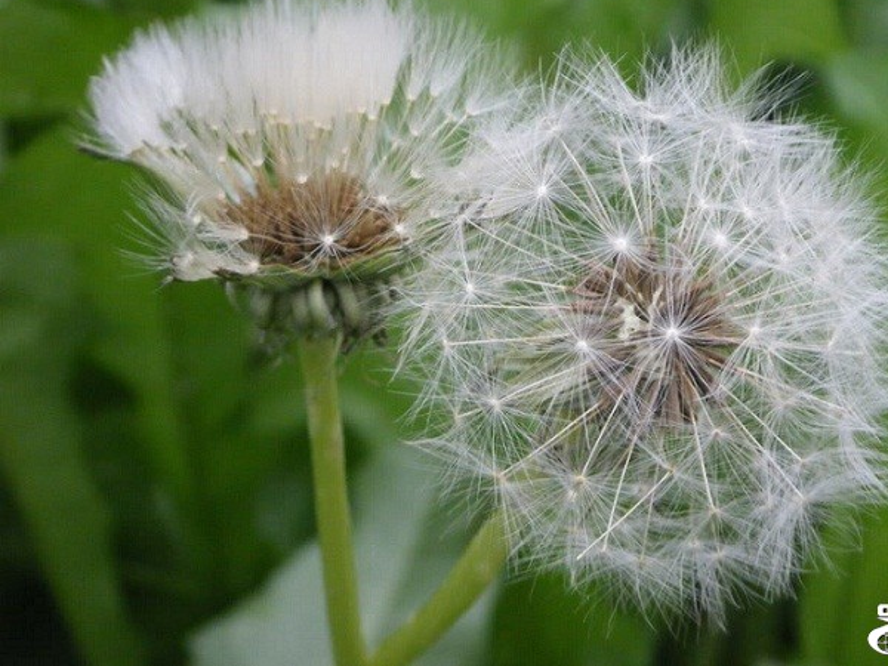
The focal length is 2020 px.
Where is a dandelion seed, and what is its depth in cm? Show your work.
Pixel: (669, 339)
Opposite edges: (607, 64), (700, 610)
Apparent span = √((700 − 607)² + (610 − 64)²) = 554 px
True span ≈ 4.5 cm
Depth = focal length × true span ÷ apparent span = 2020 × 4.5 ÷ 554 = 16.4 cm
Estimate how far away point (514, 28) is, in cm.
23.1
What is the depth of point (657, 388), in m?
0.159
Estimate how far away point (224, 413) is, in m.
0.233
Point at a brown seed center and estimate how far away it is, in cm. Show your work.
Pixel: (314, 222)
Opposite edges: (222, 216), (401, 225)
Apparent span = √((401 − 222)² + (225 − 216)²) = 179 px
True span ≈ 1.5 cm
Depth = focal length × true span ÷ apparent span = 2020 × 1.5 ÷ 179 = 16.9 cm
